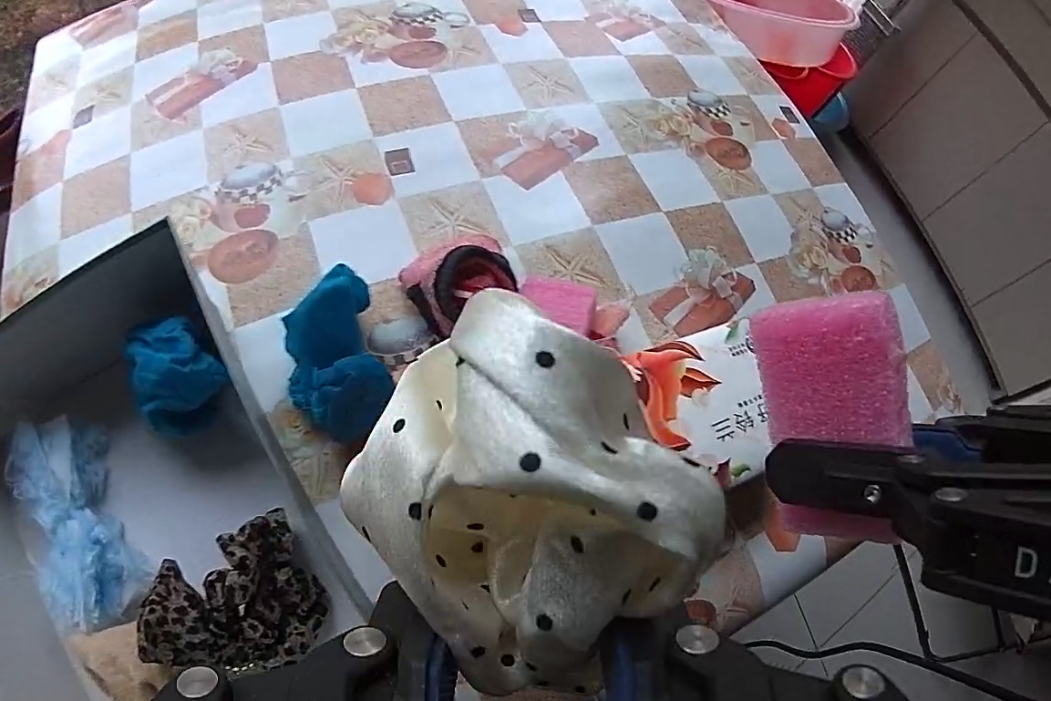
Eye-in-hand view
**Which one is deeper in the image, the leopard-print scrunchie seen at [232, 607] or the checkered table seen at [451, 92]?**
the checkered table

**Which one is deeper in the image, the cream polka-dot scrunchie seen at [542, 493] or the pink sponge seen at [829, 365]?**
the pink sponge

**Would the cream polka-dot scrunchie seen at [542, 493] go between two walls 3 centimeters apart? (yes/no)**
no

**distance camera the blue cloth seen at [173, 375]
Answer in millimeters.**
about 240 millimeters

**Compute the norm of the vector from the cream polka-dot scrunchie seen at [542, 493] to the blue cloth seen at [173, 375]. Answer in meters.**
about 0.248 meters

